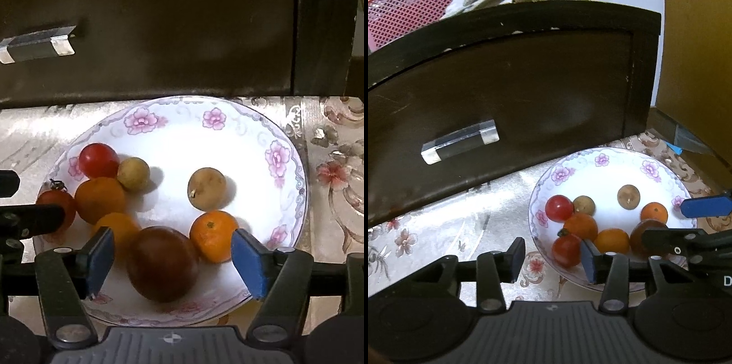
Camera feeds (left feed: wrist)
Before the grasp: does the dark red-brown fruit near (161,262) fit within a 1.7 cm grip aperture?
no

If you stretched a string from the dark red-brown fruit near (161,262) straight to the white floral plate near (281,151), how long would it be?
Looks like 10.8 cm.

Depth-wise, the metal drawer handle near (35,43) or the white floral plate near (281,151): which comes first?
Pretty sure it's the white floral plate.

At what distance from the camera does the dark red-brown fruit near (161,262) appear?
Roughly 16.5 cm.

